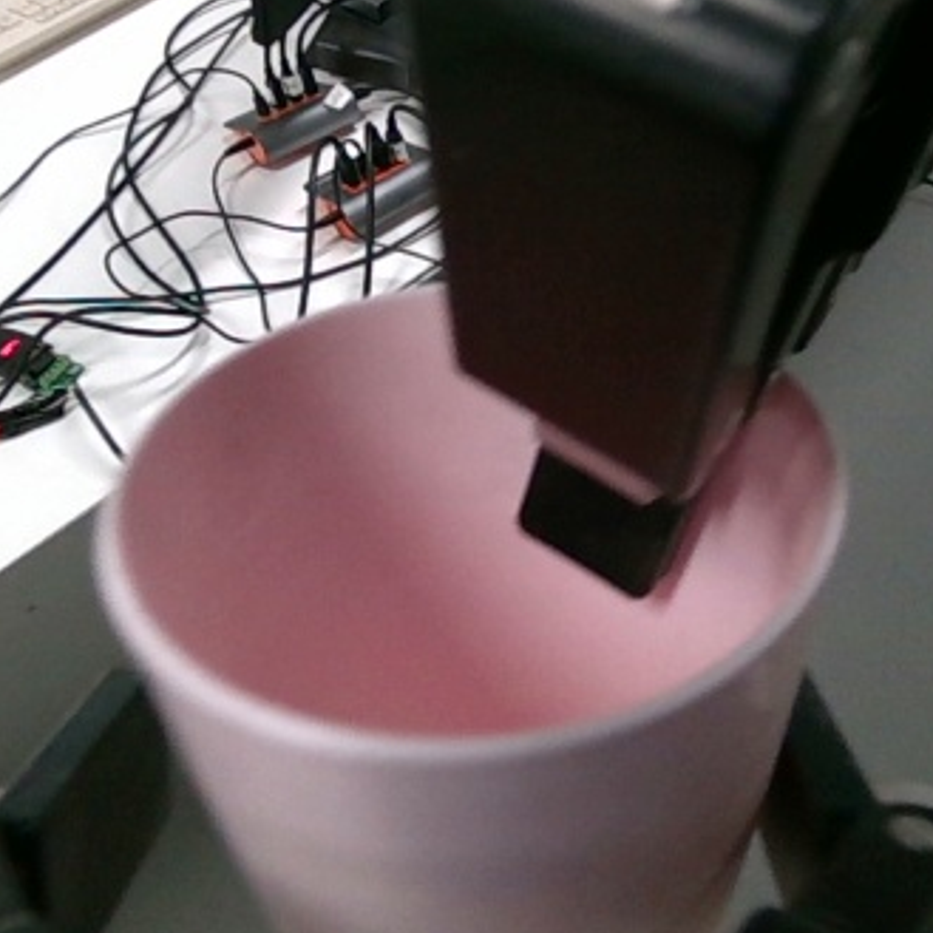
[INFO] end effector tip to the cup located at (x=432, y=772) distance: 77 millimetres.
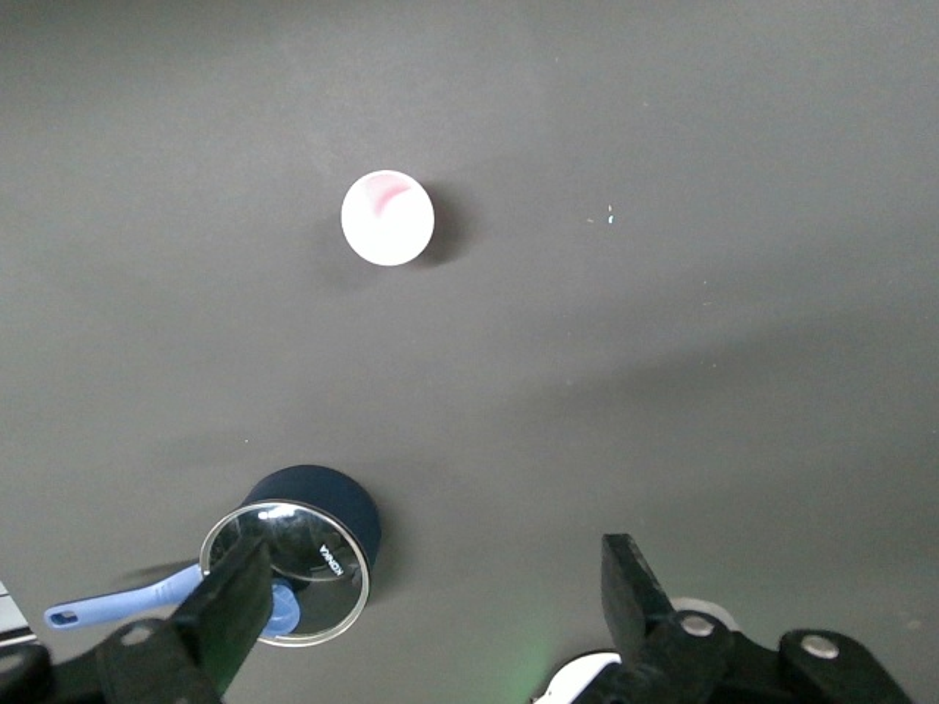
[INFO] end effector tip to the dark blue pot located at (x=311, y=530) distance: 427 millimetres.
